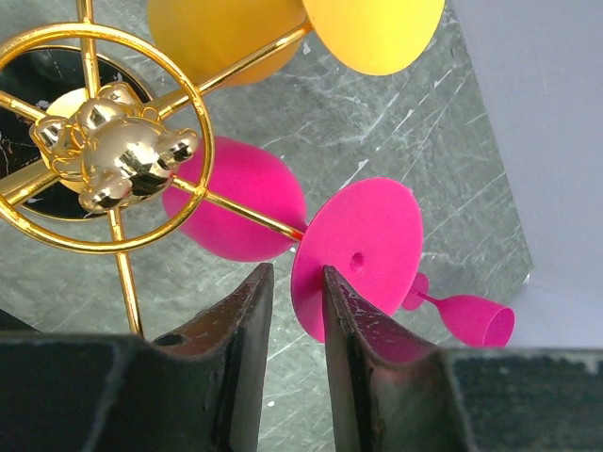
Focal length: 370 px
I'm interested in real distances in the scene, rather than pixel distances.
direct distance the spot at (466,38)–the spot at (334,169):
33 cm
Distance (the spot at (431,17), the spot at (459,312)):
52 cm
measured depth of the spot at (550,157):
65 cm
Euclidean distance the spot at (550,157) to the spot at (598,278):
33 cm
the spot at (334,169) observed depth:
52 cm
